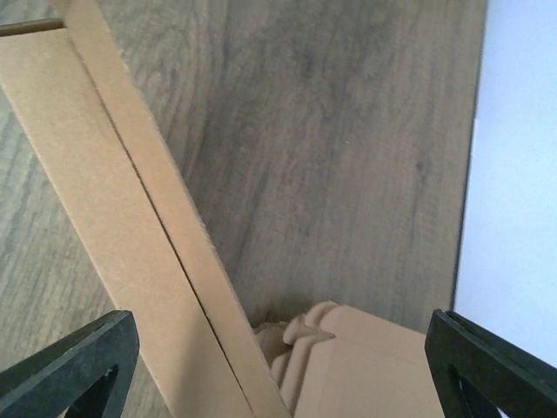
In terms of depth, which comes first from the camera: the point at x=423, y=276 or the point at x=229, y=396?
point at x=229, y=396

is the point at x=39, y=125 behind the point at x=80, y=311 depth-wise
no

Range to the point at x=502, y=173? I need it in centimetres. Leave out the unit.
46.1

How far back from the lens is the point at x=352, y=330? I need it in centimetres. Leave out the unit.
31.9

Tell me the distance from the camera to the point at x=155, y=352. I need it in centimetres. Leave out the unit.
13.7

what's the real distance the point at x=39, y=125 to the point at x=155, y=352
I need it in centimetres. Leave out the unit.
9.9

